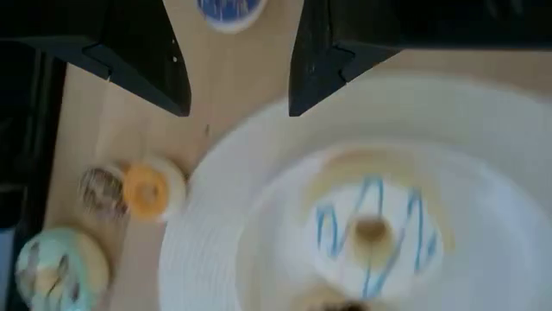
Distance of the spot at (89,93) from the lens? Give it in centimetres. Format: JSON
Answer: {"answer_cm": 24.0}
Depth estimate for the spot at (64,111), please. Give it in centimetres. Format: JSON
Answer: {"answer_cm": 25.0}
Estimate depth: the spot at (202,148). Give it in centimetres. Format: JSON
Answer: {"answer_cm": 21.6}
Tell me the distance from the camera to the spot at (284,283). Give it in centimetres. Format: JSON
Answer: {"answer_cm": 20.4}
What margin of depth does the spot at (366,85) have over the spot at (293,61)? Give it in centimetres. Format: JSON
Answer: {"answer_cm": 8.0}
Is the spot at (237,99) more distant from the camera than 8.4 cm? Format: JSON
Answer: {"answer": true}
